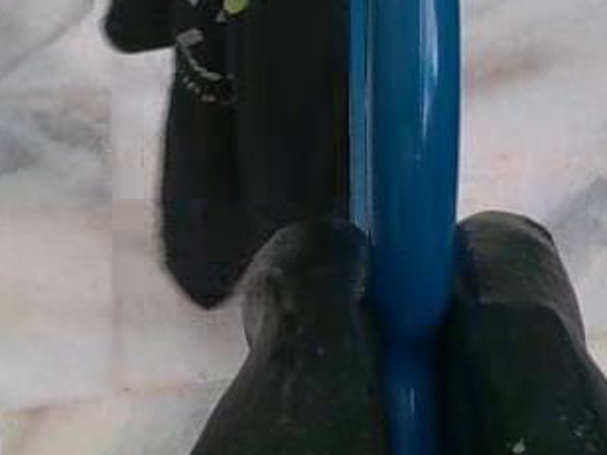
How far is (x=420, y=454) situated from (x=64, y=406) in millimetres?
759

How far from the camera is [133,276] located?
2.701 feet

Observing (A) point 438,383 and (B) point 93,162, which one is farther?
(B) point 93,162

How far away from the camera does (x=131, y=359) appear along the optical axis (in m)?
0.794

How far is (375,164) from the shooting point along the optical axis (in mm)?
78

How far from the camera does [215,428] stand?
0.215 feet

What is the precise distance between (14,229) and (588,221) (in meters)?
0.616

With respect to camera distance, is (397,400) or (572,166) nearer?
(397,400)

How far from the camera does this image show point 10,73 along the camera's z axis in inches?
35.65

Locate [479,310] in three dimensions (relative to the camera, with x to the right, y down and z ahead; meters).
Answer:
(0.017, 0.008, 0.073)

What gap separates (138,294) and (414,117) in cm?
76.6

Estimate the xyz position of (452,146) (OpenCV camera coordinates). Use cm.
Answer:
(1.5, -0.8, 7.8)

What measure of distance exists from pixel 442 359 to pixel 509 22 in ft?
3.065

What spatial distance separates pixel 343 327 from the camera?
7.1cm

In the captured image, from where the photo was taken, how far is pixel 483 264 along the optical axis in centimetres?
8.0

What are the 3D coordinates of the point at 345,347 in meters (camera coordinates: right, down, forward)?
(0.004, 0.011, 0.068)

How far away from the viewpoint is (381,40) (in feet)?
0.258

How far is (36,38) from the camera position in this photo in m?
0.922

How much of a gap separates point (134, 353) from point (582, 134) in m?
0.548

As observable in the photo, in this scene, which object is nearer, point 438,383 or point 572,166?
point 438,383

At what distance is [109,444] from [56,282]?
17.5 centimetres
